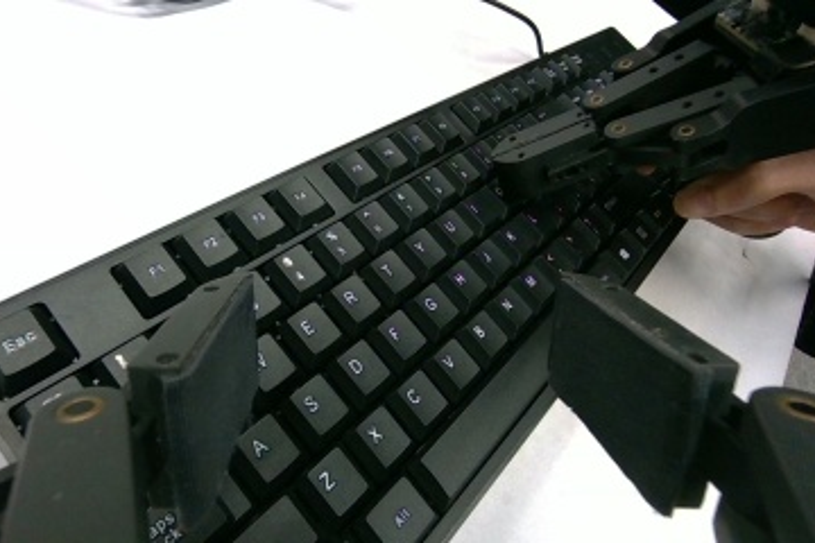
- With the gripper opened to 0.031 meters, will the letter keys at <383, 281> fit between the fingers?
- Yes.
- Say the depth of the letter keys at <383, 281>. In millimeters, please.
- 171 millimeters.
